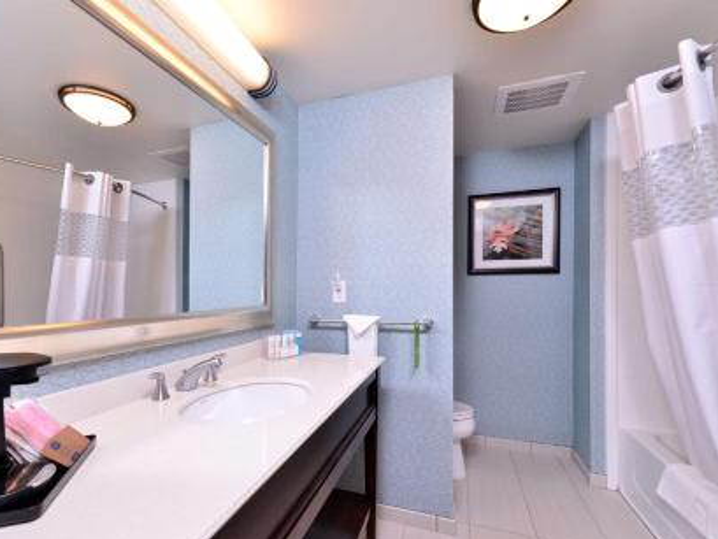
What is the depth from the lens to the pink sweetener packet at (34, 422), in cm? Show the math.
Opposite edges: (6, 403), (50, 439)
Actual span across the line of sight ~ 9.8 cm
Apparent span = sqrt((50 - 6)**2 + (439 - 403)**2) = 57 px
Focal length ~ 330 px
Depth = focal length * actual span / apparent span = 330 * 9.8 / 57 = 56.7 cm
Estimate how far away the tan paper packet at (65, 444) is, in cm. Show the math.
Opposite edges: (78, 430), (50, 461)
Actual span across the line of sight ~ 7.2 cm
Apparent span = sqrt((78 - 50)**2 + (461 - 430)**2) = 42 px
Depth = focal length * actual span / apparent span = 330 * 7.2 / 42 = 56.6 cm
